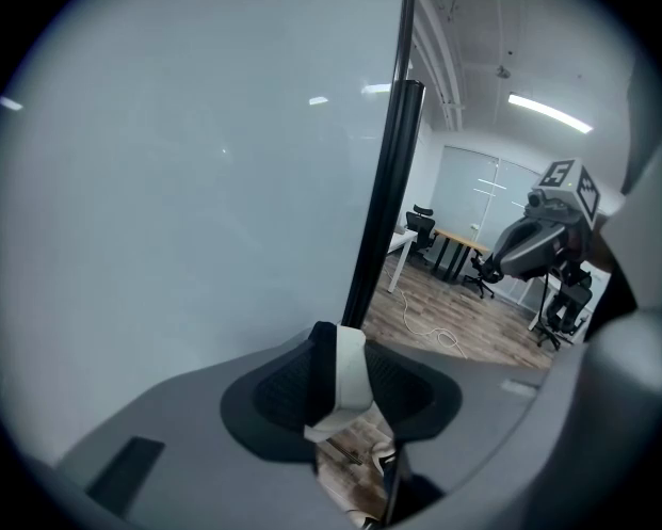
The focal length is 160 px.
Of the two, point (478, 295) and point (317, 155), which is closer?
point (317, 155)

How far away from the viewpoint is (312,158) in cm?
6.9

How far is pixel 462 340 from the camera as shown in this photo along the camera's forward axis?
4.267ft

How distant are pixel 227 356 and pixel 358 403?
8.8 cm

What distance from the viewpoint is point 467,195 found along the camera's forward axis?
2281 mm

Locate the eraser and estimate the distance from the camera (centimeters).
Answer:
[351, 380], 9.2 centimeters

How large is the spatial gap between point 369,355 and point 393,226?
11.8 cm

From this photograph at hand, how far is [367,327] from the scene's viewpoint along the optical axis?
4.486 feet

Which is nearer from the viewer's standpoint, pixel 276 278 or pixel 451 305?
pixel 276 278

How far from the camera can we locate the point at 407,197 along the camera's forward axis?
7.887ft

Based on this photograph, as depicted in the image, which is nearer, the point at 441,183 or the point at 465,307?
the point at 465,307

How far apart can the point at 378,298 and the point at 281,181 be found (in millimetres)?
1830

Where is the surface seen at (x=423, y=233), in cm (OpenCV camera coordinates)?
(159.7, -54.9, 251.6)

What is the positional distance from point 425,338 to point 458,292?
1.359m

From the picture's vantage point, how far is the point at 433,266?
8.959 feet

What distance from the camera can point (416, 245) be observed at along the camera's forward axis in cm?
273.5

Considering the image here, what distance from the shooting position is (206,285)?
5.6cm

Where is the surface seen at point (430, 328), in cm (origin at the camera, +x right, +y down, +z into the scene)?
(100.1, 65.5, 142.0)
